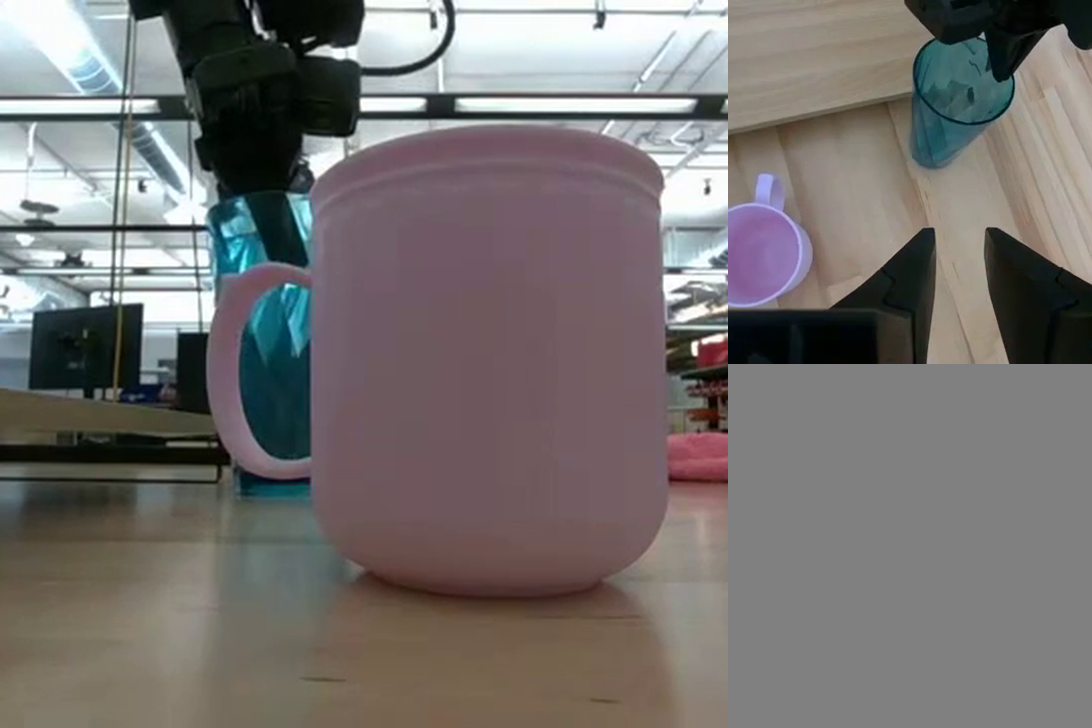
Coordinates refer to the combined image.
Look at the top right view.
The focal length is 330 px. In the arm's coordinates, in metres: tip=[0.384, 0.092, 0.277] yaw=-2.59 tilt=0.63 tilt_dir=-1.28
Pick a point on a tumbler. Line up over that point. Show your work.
Tumbler: at (956, 105)
Where the gripper would land: (896, 260)
Error right in the picture ≈ 0.052 m
Error up in the picture ≈ 0.157 m
Picture right, in the arm's axes = (cos(yaw), sin(yaw)) = (cos(-2.59), sin(-2.59)) = (-0.852, -0.524)
Picture up, in the arm's axes = (-sin(yaw), cos(yaw)) = (0.524, -0.852)
Move = error right × picture right + error up × picture up = 0.052 × (-0.852, -0.524) + 0.157 × (0.524, -0.852) = (0.038, -0.161) m
New position = tip + move = (0.384, 0.092) + (0.038, -0.161) = (0.422, -0.069) m
Distance to move = √(0.038² + (-0.161)²) = 0.165 m
Already lined up (within 0.02 m)? 0.165 ≥ 0.02, so no
